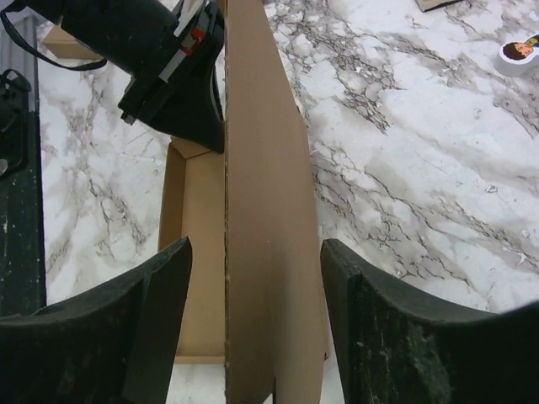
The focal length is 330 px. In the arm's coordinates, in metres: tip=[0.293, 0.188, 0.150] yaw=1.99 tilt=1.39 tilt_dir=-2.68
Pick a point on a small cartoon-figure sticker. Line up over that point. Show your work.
Small cartoon-figure sticker: at (515, 50)
Spot straight below the gripper: (302, 305)
Offset right in the picture ≈ 0.216 m
Offset up in the picture ≈ 0.210 m
Picture right, in the arm's axes = (cos(yaw), sin(yaw)) = (cos(1.99), sin(1.99)) = (-0.407, 0.913)
Picture up, in the arm's axes = (-sin(yaw), cos(yaw)) = (-0.913, -0.407)
Move = offset right × picture right + offset up × picture up = 0.216 × (-0.407, 0.913) + 0.210 × (-0.913, -0.407) = (-0.280, 0.112) m
New position = tip + move = (0.293, 0.188) + (-0.280, 0.112) = (0.013, 0.300) m
Distance to move = √((-0.280)² + 0.112²) = 0.302 m
Lined up to begin with (within 0.02 m)? 0.302 ≥ 0.02, so no
